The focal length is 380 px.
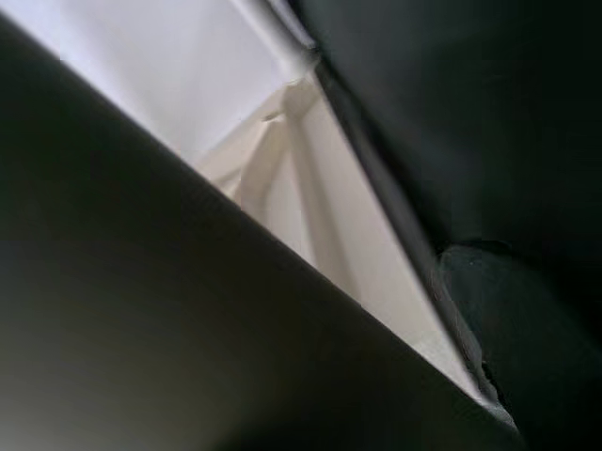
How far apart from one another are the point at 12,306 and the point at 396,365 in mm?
66

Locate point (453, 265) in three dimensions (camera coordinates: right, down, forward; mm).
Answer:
(37, 11, 92)

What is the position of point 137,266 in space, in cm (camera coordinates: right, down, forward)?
(-2.6, 0.7, 6.0)

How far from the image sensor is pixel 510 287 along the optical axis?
7.6 cm

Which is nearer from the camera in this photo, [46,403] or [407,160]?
[46,403]

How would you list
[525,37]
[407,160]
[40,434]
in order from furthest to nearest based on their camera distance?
[407,160], [525,37], [40,434]

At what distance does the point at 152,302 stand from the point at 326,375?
33mm

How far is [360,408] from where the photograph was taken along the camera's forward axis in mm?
72

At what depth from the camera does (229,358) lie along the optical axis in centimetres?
6.3

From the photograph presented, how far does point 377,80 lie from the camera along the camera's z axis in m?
0.166

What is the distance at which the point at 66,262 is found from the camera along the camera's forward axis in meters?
0.058

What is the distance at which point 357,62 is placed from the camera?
0.587 feet

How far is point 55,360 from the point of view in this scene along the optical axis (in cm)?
5.9

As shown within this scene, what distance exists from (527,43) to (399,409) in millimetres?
98

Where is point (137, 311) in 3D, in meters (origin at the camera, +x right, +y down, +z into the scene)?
(-0.026, 0.015, 0.060)

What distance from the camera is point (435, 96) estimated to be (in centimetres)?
13.3

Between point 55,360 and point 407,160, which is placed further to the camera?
point 407,160

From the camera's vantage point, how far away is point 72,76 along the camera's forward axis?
0.202 feet

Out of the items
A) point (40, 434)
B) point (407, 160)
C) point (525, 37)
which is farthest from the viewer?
point (407, 160)

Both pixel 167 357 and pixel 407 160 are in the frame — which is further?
pixel 407 160

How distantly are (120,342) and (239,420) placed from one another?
0.92 inches
